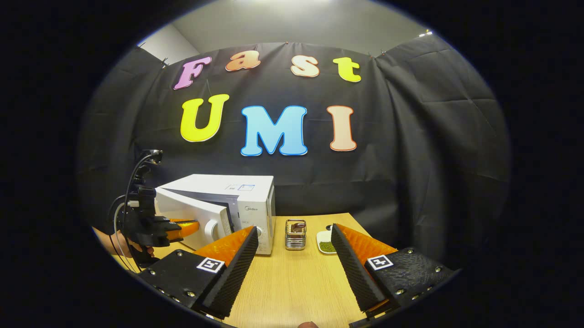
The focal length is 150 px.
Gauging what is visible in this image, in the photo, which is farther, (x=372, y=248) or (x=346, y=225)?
(x=346, y=225)

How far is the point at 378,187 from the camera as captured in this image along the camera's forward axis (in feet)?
2.54

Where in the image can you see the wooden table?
(296, 283)

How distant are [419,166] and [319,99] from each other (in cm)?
71.8

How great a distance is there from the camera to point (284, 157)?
729 millimetres

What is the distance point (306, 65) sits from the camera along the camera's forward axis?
71.1cm

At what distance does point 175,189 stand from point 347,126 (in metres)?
0.85

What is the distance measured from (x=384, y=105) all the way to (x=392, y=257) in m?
1.02

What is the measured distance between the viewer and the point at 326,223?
2.100 feet

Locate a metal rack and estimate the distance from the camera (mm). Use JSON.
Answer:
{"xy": [295, 234], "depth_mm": 435}

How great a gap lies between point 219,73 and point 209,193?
2.756 ft

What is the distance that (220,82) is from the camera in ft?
2.16

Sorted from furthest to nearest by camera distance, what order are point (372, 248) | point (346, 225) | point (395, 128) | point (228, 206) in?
1. point (395, 128)
2. point (346, 225)
3. point (228, 206)
4. point (372, 248)

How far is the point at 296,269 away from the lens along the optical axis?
1.077 ft

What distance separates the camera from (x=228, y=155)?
70.1 cm

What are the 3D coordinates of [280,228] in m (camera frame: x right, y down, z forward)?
(-0.058, 0.302, 0.585)

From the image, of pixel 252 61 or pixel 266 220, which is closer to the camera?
pixel 266 220

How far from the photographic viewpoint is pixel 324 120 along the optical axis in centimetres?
73.9

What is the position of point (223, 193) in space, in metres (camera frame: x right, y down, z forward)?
(-0.194, 0.083, 0.366)
